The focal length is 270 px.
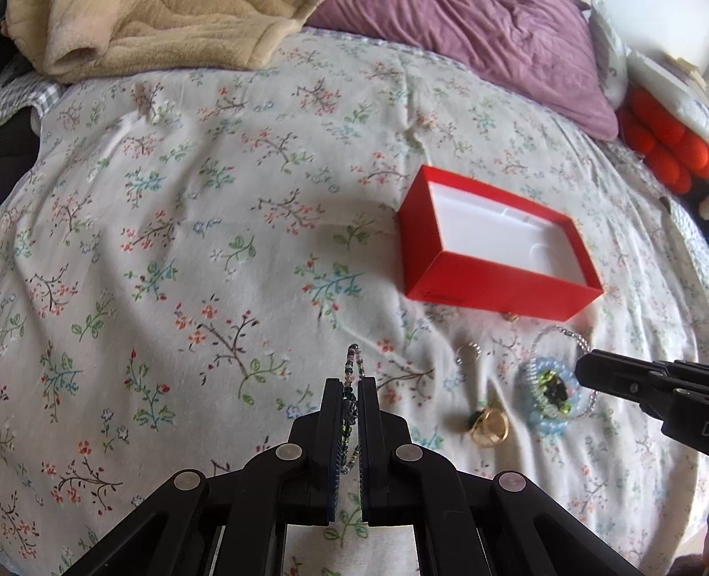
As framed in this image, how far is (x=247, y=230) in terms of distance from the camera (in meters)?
0.237

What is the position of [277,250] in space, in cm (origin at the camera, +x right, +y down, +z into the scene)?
(-5.7, -3.5, 23.3)

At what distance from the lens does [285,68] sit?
34.1 centimetres

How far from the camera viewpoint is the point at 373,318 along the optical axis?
22.2 centimetres

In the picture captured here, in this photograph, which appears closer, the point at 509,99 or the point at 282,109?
the point at 282,109

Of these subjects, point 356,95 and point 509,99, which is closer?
point 356,95

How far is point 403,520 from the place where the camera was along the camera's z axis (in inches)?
2.54

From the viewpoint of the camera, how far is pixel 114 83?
0.305 meters

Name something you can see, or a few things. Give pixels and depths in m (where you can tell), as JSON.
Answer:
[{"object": "floral sheet", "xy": [222, 222], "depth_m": 0.237}, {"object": "thin silver ring", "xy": [468, 353]}, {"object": "dark bead strand", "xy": [355, 368]}, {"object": "gold ring", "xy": [489, 428]}, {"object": "purple pillow", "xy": [487, 49], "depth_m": 0.486}]

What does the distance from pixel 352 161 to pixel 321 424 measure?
270 mm

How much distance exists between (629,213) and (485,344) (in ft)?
1.574

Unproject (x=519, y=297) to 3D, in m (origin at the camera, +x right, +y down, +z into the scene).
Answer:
(0.133, 0.000, 0.240)

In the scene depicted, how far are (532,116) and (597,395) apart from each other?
45.8cm

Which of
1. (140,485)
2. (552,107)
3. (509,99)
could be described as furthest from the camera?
(552,107)

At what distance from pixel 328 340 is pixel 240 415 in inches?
2.88

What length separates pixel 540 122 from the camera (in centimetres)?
43.5

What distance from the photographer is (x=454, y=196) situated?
260 millimetres

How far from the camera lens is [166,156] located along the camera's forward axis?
0.281m
